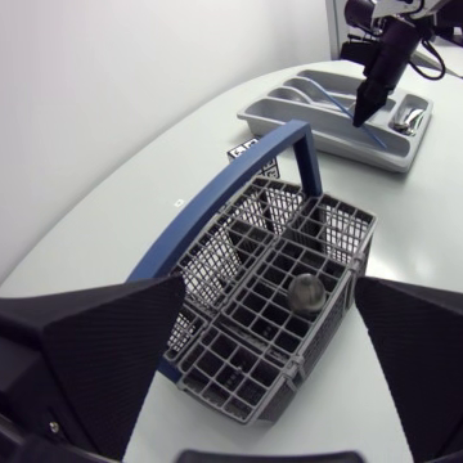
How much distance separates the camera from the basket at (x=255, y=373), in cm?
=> Approximately 19.9cm
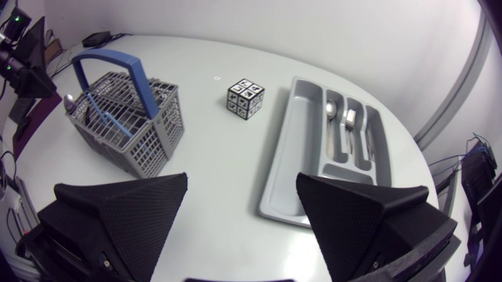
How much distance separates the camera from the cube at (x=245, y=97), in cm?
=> Approximately 37.0cm
